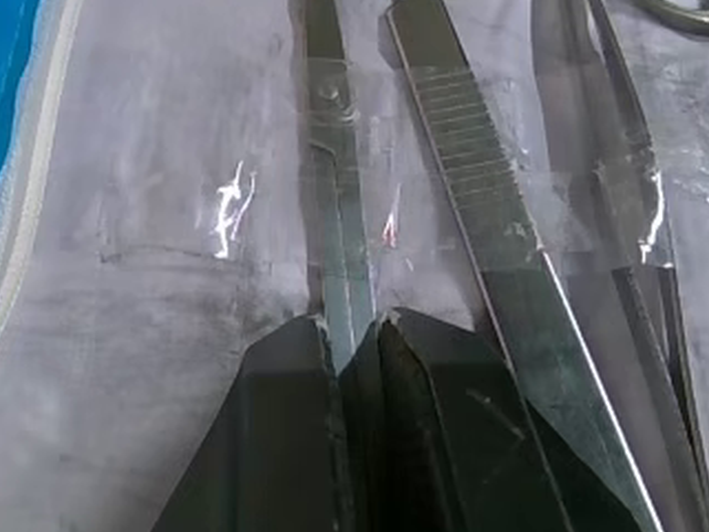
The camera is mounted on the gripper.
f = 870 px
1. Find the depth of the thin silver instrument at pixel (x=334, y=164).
11.4 cm
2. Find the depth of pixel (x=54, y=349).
9.8 cm
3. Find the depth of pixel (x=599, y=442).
9.9 cm
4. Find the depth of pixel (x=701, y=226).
11.7 cm
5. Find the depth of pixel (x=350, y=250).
11.0 cm
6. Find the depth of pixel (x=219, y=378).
9.8 cm
